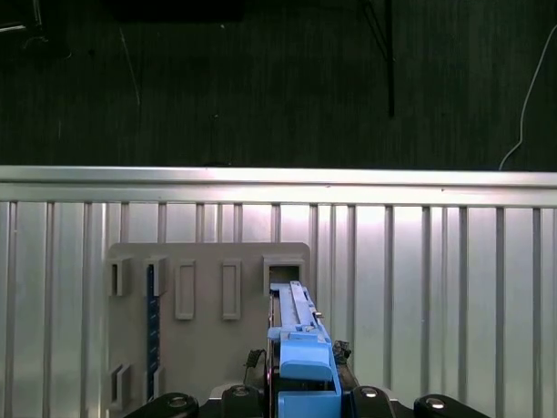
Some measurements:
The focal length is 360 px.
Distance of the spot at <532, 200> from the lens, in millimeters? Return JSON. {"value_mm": 382}
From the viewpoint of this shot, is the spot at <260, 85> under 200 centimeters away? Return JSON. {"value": true}
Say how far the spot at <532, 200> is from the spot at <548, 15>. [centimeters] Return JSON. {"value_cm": 121.1}
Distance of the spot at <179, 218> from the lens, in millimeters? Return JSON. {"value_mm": 373}
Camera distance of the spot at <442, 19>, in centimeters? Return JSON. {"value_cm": 117.9}
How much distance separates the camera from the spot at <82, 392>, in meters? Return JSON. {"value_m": 0.367}
